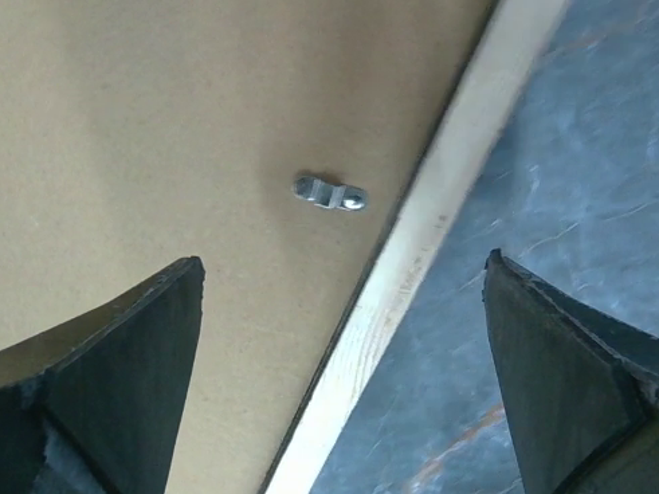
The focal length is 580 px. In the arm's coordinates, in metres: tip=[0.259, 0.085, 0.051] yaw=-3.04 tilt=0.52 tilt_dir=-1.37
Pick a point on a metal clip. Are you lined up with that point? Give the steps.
Metal clip: at (333, 195)
Where the gripper would land: (351, 205)
Offset right in the picture ≈ -0.006 m
Offset up in the picture ≈ 0.004 m
Picture right, in the arm's axes = (cos(yaw), sin(yaw)) = (cos(-3.04), sin(-3.04)) = (-0.995, -0.101)
Picture up, in the arm's axes = (-sin(yaw), cos(yaw)) = (0.101, -0.995)
Move = offset right × picture right + offset up × picture up = -0.006 × (-0.995, -0.101) + 0.004 × (0.101, -0.995) = (0.006, -0.003) m
New position = tip + move = (0.259, 0.085) + (0.006, -0.003) = (0.265, 0.082) m
Length of the move = √(0.006² + (-0.003)²) = 0.007 m
Lined up (within 0.02 m)? 0.007 < 0.02, so yes
